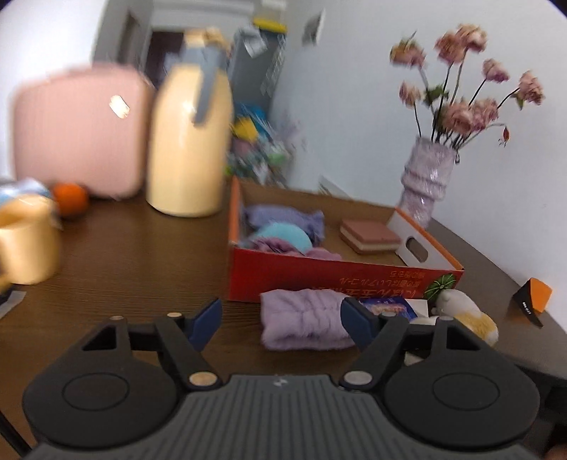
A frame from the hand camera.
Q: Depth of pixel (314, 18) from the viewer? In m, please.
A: That's 1.747 m.
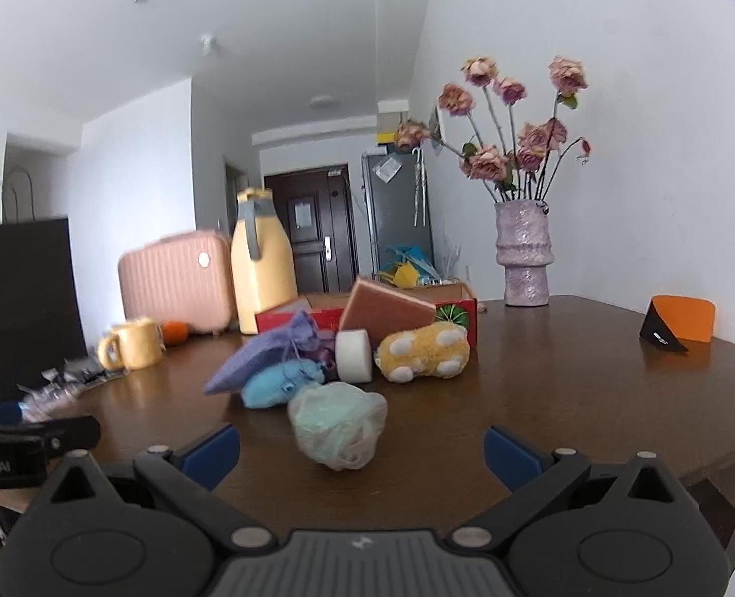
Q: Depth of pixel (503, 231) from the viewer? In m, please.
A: That's 0.812 m.
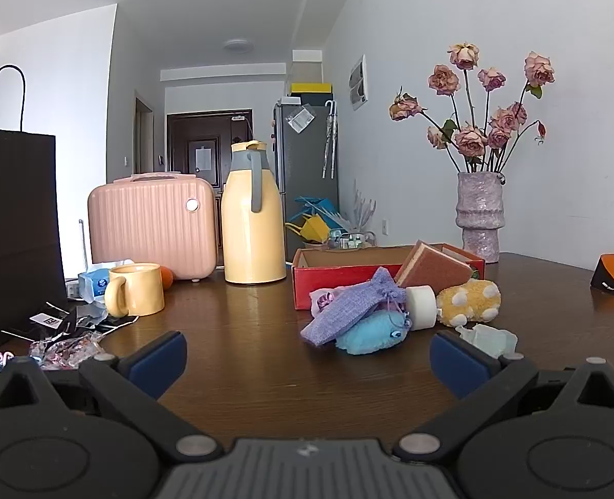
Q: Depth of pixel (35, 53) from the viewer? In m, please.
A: That's 2.438 m.
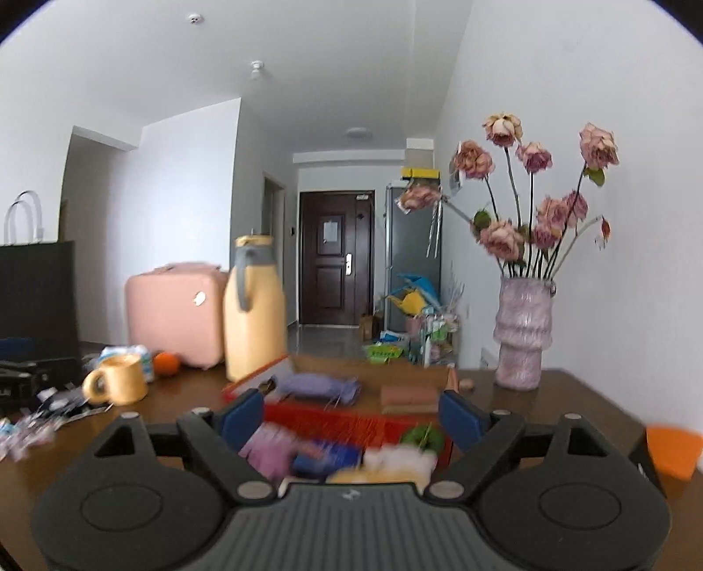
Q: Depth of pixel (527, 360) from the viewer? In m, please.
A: That's 0.625 m.
